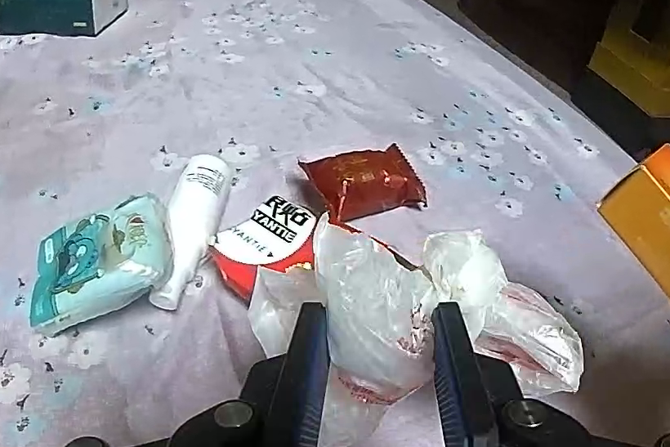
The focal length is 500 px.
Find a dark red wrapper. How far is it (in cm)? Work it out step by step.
Pixel: (364, 180)
Endpoints: (357, 150), (370, 216)
Size in pixels = √((370 − 357)² + (216 − 150)²) = 67 px
Physical size ≈ 3.9 cm
Distance = focal length × physical size / size in pixels = 500 × 3.9 / 67 = 29.1 cm
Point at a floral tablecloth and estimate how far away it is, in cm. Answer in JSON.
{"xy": [221, 69], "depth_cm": 43.1}
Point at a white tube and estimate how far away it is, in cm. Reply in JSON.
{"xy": [197, 225], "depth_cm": 24.2}
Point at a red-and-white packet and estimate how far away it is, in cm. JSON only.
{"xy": [270, 241], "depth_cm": 23.4}
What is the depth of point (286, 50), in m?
0.48
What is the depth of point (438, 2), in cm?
328.4
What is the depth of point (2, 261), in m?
0.22
